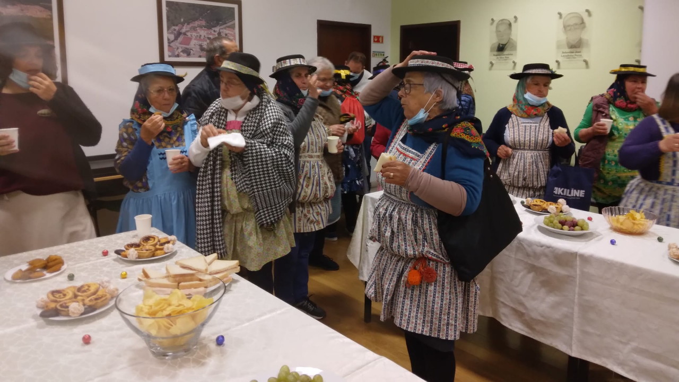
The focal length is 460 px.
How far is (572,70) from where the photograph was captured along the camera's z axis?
4.66 metres

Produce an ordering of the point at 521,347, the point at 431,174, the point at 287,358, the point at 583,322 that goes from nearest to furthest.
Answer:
the point at 287,358, the point at 431,174, the point at 583,322, the point at 521,347

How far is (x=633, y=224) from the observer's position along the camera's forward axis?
206 centimetres

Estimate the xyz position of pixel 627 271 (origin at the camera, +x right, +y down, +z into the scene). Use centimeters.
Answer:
(111, 31, 179)

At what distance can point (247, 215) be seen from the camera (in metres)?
2.18

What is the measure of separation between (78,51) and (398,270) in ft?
10.8

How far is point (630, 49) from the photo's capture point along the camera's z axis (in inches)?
168

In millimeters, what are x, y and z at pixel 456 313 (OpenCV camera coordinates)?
(425, 444, 1674)

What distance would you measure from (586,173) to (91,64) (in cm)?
375

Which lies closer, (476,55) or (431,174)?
(431,174)

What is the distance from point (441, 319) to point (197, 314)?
949 mm

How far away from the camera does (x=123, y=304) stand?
1120mm

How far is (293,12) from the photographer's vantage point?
5.20 m

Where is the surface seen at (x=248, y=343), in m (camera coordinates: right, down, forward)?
(-0.22, 0.37, 1.12)

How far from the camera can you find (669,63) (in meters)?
3.90

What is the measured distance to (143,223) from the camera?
181cm

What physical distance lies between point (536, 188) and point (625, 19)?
92.0 inches

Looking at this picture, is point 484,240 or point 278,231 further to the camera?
point 278,231

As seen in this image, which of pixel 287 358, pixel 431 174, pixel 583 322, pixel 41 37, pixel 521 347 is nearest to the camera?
pixel 287 358

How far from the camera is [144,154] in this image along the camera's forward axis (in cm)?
206

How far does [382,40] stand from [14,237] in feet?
17.3

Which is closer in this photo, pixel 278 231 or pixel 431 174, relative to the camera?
pixel 431 174

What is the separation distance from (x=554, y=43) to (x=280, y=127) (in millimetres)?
3787
